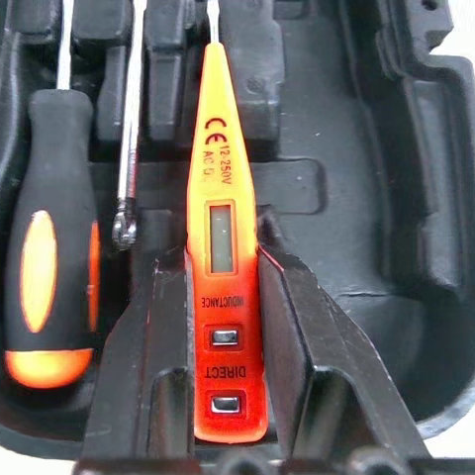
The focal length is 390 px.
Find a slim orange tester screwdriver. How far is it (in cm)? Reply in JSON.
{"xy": [221, 247], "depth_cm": 9.1}
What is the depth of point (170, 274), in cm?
8.3
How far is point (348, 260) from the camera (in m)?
0.117
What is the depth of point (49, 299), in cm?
9.8
